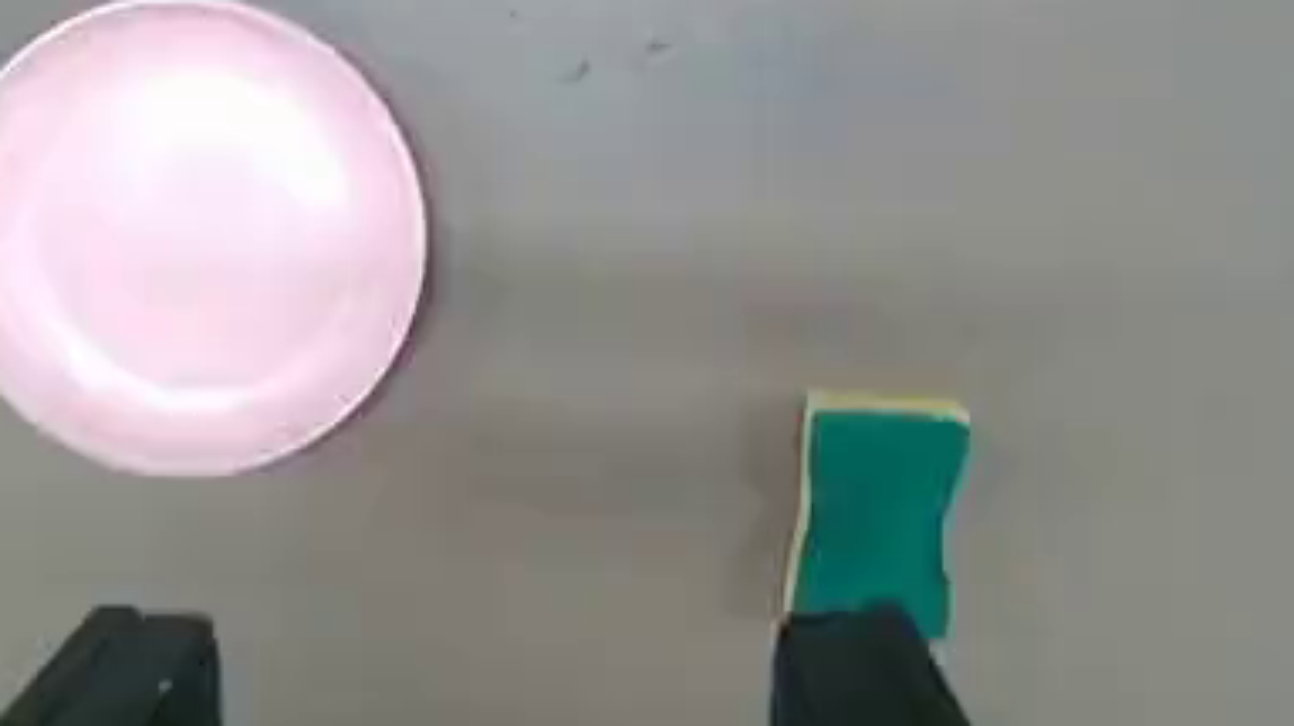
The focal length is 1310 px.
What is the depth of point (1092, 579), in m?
0.584
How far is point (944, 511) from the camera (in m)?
0.554
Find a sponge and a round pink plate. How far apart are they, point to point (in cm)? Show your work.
Sponge: at (873, 511), depth ~ 55.5 cm
Round pink plate: at (184, 238), depth ~ 55.5 cm
Difference in the image plane ~ 31.5 cm
Depth difference = 55.5 - 55.5 = 0.0 cm
Total distance = sqrt(difference in the image plane**2 + depth difference**2) = sqrt(31.5**2 + 0.0**2) = 31.5 cm
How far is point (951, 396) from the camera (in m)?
0.573
